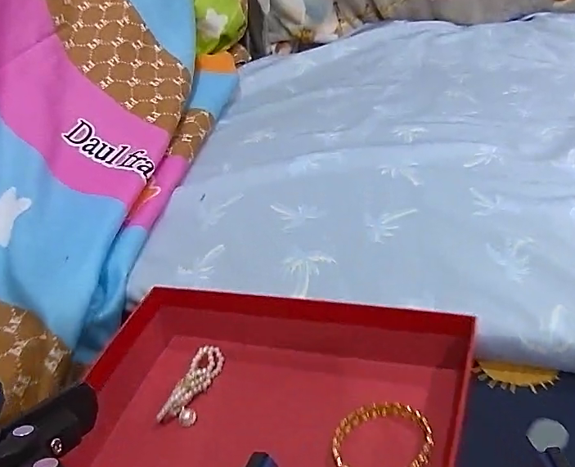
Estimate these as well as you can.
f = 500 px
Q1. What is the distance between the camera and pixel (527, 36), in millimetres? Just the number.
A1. 828

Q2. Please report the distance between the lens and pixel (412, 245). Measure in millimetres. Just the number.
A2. 372

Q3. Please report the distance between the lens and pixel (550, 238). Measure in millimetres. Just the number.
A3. 352

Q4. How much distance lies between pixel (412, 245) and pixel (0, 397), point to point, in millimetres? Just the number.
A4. 294

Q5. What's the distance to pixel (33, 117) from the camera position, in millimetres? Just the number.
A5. 476

